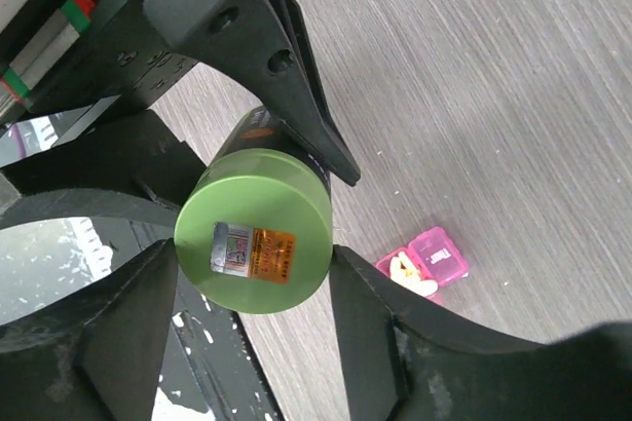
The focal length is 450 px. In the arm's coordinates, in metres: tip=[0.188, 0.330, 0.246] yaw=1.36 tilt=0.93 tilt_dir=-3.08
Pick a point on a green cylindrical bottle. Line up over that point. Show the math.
Green cylindrical bottle: at (254, 220)
Going straight down, the gripper lands at: (249, 250)
Offset right in the picture ≈ 0.006 m
Offset up in the picture ≈ 0.010 m
Picture right, in the arm's axes = (cos(yaw), sin(yaw)) = (cos(1.36), sin(1.36)) = (0.209, 0.978)
Picture up, in the arm's axes = (-sin(yaw), cos(yaw)) = (-0.978, 0.209)
Move = offset right × picture right + offset up × picture up = 0.006 × (0.209, 0.978) + 0.010 × (-0.978, 0.209) = (-0.009, 0.008) m
Target = tip + move = (0.188, 0.330) + (-0.009, 0.008) = (0.179, 0.338) m
Length of the move = √((-0.009)² + 0.008²) = 0.012 m
Lined up already (within 0.02 m)? 0.012 < 0.02, so yes
